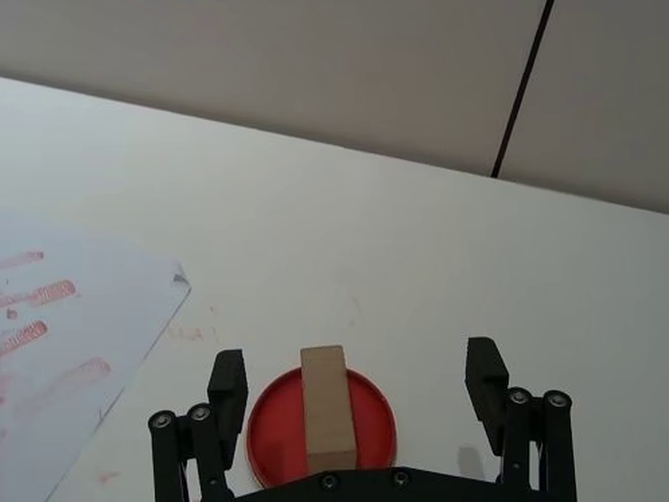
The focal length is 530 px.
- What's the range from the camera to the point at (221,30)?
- 366mm
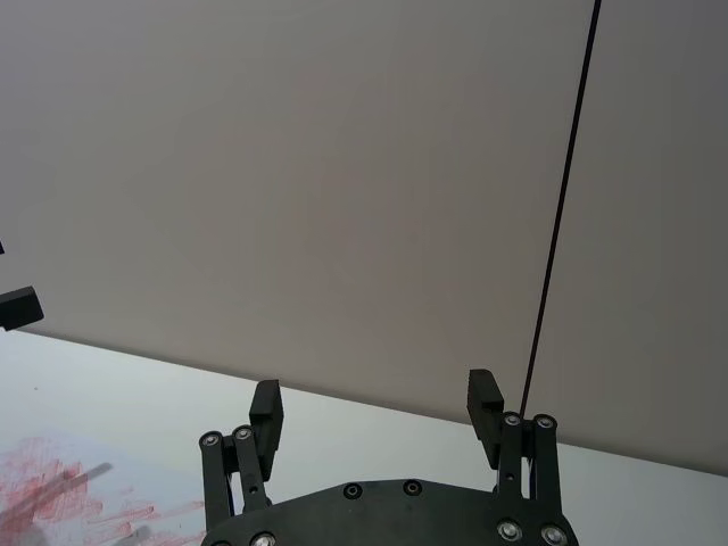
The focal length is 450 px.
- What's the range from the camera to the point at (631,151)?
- 315mm
